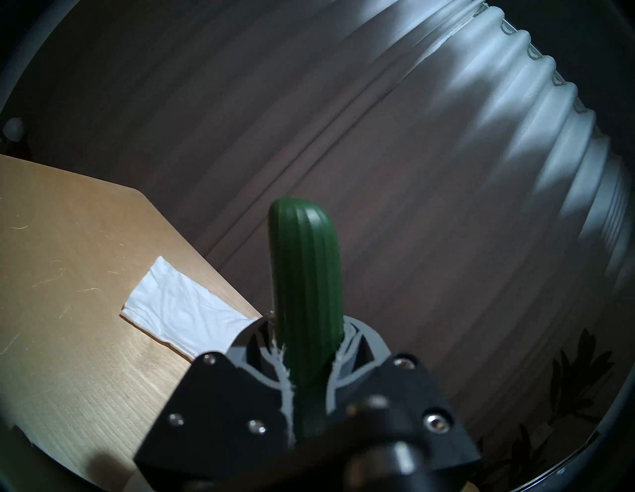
### How long would the handle at pixel (x=305, y=291) be if I held it up to a ruler?
71mm

### How wide does the handle at pixel (x=305, y=291) measure?
27mm

### What depth would a depth sensor at the camera report for the handle at pixel (x=305, y=291)?
89mm

